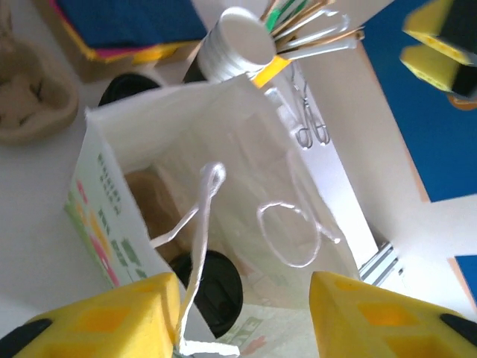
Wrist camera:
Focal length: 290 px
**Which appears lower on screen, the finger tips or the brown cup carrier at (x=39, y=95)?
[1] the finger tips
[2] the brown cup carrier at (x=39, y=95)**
[1]

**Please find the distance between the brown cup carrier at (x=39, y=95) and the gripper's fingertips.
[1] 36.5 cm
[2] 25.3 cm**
[1]

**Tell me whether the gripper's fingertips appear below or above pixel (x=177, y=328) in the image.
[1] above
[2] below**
[1]

